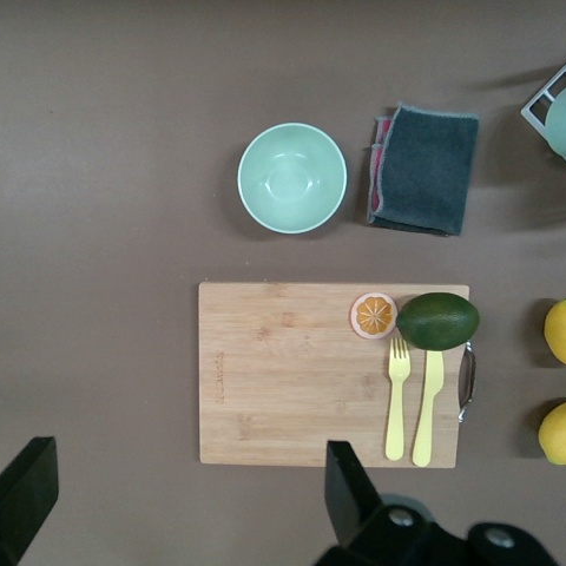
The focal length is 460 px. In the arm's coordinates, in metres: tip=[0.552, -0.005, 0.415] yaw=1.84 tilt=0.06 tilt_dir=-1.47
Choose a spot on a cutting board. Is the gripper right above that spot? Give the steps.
Cutting board: pixel (291, 382)
Spot straight below the gripper: (233, 298)
Offset right in the picture ≈ 0.072 m
Offset up in the picture ≈ -0.107 m
Picture right, in the arm's axes = (cos(yaw), sin(yaw)) = (cos(1.84), sin(1.84)) = (-0.266, 0.964)
Picture up, in the arm's axes = (-sin(yaw), cos(yaw)) = (-0.964, -0.266)
Move = offset right × picture right + offset up × picture up = 0.072 × (-0.266, 0.964) + (-0.107) × (-0.964, -0.266) = (0.084, 0.098) m
Target = tip + move = (0.552, -0.005) + (0.084, 0.098) = (0.636, 0.093) m
Length of the move = √(0.084² + 0.098²) = 0.129 m
Lined up (within 0.02 m)? 0.129 ≥ 0.02, so no
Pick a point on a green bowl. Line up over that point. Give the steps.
Green bowl: pixel (291, 168)
Spot straight below the gripper: (233, 298)
Offset right in the picture ≈ 0.072 m
Offset up in the picture ≈ 0.155 m
Picture right, in the arm's axes = (cos(yaw), sin(yaw)) = (cos(1.84), sin(1.84)) = (-0.266, 0.964)
Picture up, in the arm's axes = (-sin(yaw), cos(yaw)) = (-0.964, -0.266)
Move = offset right × picture right + offset up × picture up = 0.072 × (-0.266, 0.964) + 0.155 × (-0.964, -0.266) = (-0.169, 0.028) m
Target = tip + move = (0.552, -0.005) + (-0.169, 0.028) = (0.383, 0.023) m
Length of the move = √((-0.169)² + 0.028²) = 0.171 m
Lined up already (within 0.02 m)? 0.171 ≥ 0.02, so no
